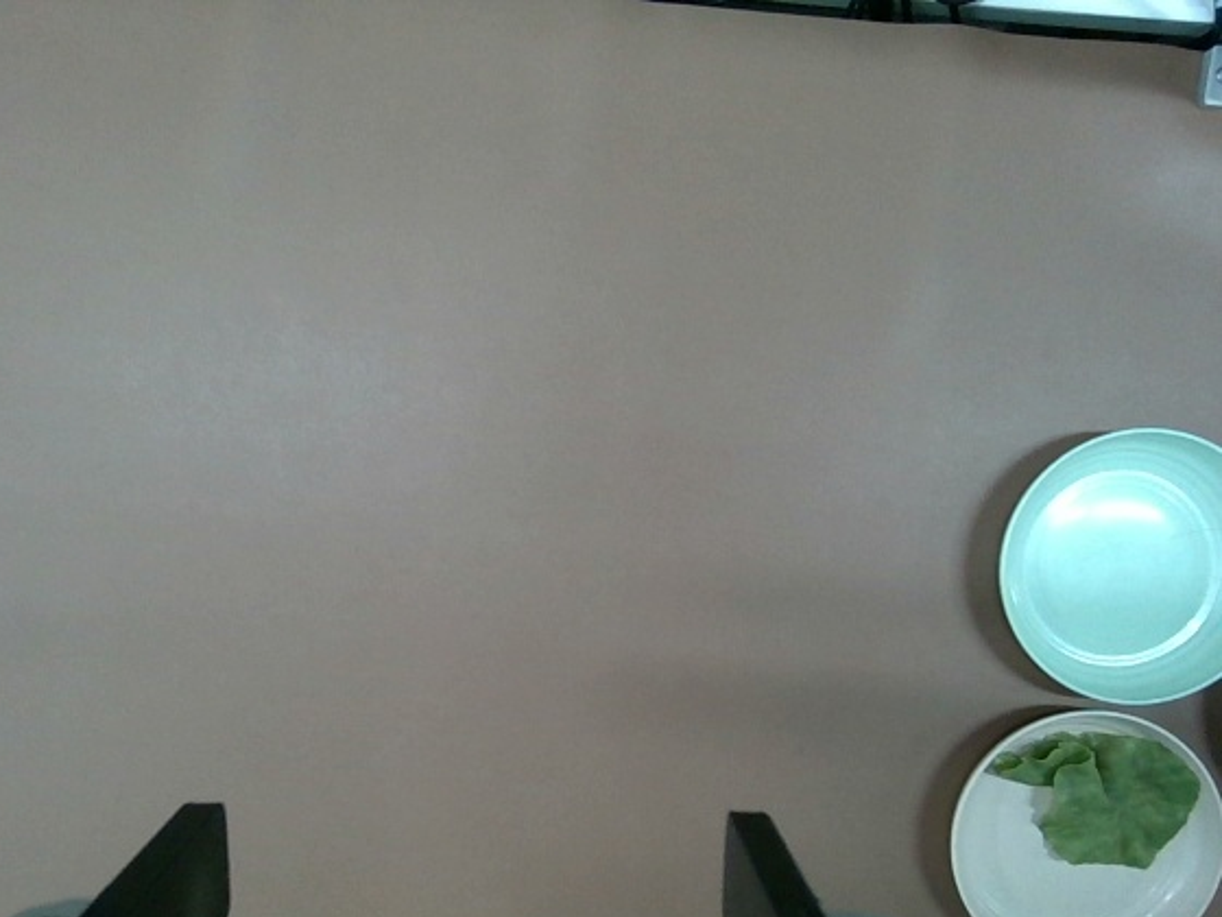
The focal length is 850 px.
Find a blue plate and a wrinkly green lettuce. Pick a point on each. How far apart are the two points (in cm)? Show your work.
Blue plate: at (1113, 540), depth: about 61.2 cm
Wrinkly green lettuce: at (1122, 787), depth: about 61.5 cm
Difference in the image plane: about 18.1 cm
Depth difference = 61.5 - 61.2 = 0.3 cm
Distance = sqrt(difference in the image plane^2 + depth difference^2) = sqrt(18.1^2 + 0.3^2) = 18.1 cm
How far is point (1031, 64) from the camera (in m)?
0.60
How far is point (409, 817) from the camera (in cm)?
64.6
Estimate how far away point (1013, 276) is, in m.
0.61
